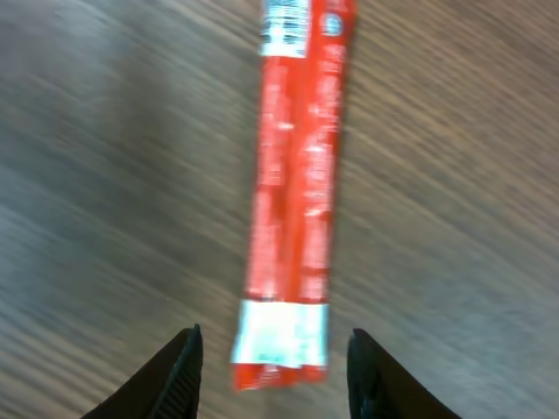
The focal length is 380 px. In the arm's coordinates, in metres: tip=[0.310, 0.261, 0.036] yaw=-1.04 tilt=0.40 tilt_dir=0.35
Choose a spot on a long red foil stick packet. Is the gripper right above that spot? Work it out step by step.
Long red foil stick packet: at (290, 199)
Spot straight below the gripper: (265, 298)
Offset right in the picture: about 0.009 m
Offset up in the picture: about 0.037 m
Picture right, in the arm's axes = (cos(yaw), sin(yaw)) = (cos(-1.04), sin(-1.04)) = (0.506, -0.862)
Picture up, in the arm's axes = (-sin(yaw), cos(yaw)) = (0.862, 0.506)
Move = offset right * picture right + offset up * picture up = 0.009 * (0.506, -0.862) + 0.037 * (0.862, 0.506) = (0.036, 0.011) m
New position = tip + move = (0.310, 0.261) + (0.036, 0.011) = (0.346, 0.272) m
Distance to move = sqrt(0.036^2 + 0.011^2) = 0.038 m
Lined up (within 0.02 m)? 0.038 >= 0.02, so no
